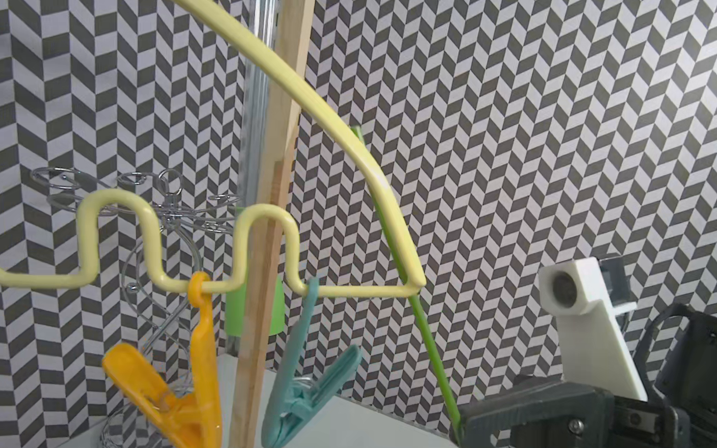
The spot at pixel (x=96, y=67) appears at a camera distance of 47.6 cm.
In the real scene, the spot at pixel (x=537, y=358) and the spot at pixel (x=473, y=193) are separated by 30.8 cm, point to point.
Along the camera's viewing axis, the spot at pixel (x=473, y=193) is 59.1 cm out.
